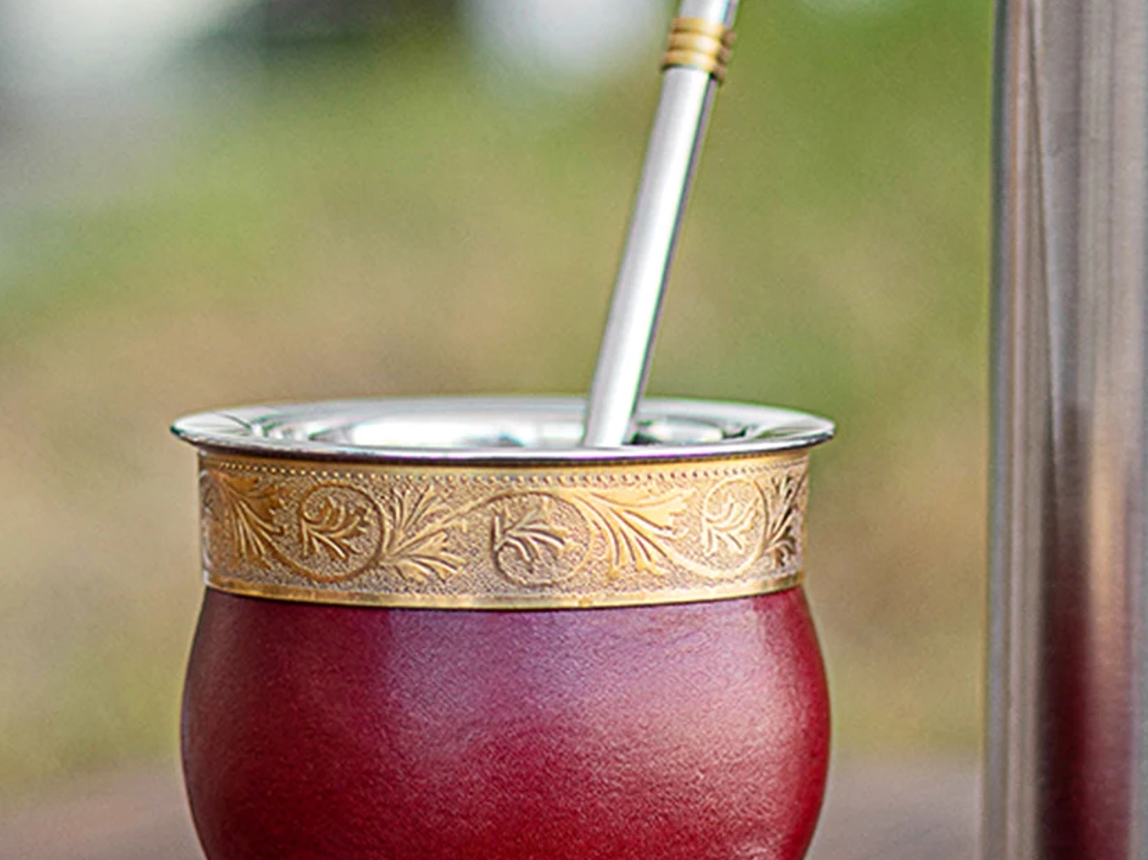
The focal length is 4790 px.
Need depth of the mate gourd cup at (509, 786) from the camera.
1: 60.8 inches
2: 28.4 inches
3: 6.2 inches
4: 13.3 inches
2
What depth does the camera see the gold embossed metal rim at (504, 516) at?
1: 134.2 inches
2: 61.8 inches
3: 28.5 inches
3
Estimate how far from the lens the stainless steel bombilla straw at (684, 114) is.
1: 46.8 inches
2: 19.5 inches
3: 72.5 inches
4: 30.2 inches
4
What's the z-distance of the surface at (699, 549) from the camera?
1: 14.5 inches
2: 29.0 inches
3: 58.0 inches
2
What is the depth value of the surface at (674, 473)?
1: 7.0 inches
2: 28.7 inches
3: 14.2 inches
2
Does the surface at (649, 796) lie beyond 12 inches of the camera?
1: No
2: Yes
2
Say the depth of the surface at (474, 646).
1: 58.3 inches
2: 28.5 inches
2
